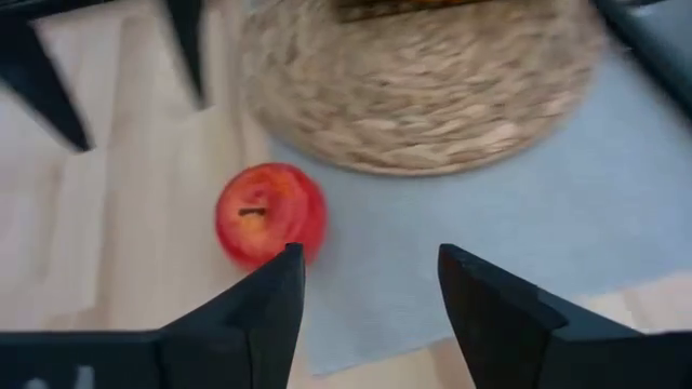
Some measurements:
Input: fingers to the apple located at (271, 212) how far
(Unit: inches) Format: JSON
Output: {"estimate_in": 5.4}
